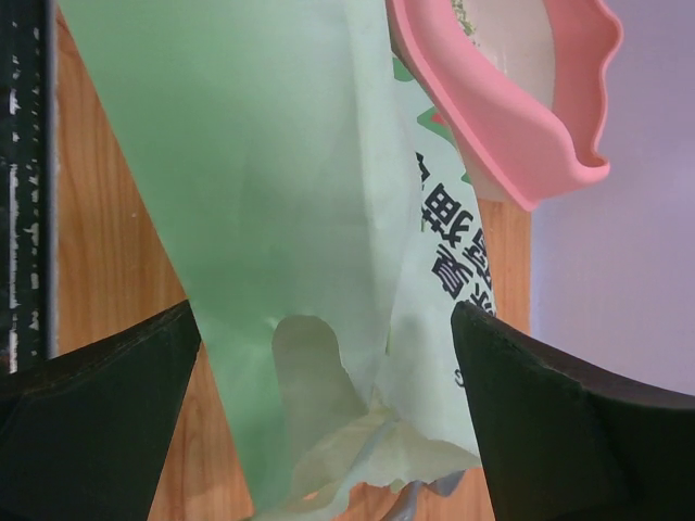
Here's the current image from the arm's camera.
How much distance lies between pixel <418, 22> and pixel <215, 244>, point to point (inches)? Close to 10.1 inches.
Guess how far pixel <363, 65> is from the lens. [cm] Looks like 9.5 centimetres.
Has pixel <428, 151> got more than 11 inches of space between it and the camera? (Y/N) N
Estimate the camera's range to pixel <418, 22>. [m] It's roughly 0.293 metres from the lens.
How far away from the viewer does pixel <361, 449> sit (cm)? Approximately 14.8 centimetres.
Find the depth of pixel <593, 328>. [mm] 690 millimetres, roughly.
